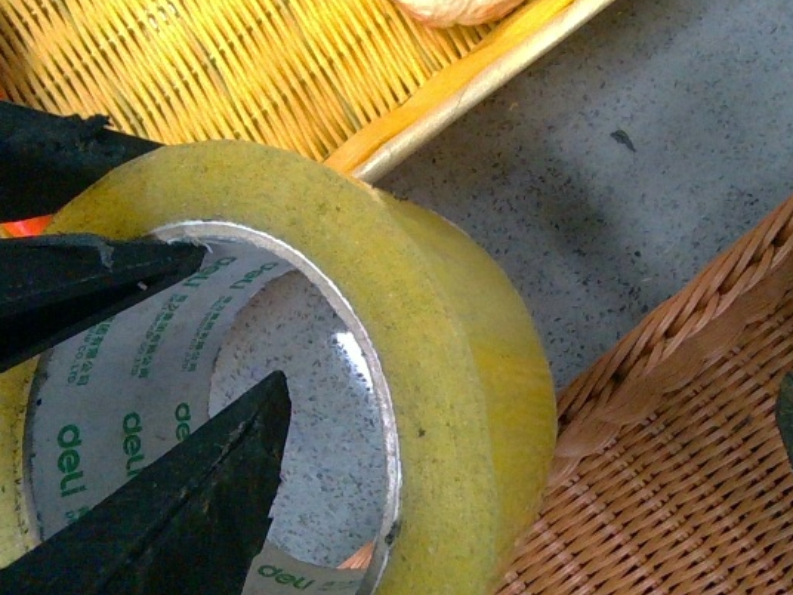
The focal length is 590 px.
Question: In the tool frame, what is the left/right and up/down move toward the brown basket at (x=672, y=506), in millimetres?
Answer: Right by 70 mm, down by 132 mm

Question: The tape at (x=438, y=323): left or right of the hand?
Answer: Left

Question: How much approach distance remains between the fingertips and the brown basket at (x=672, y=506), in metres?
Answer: Approximately 0.075 m

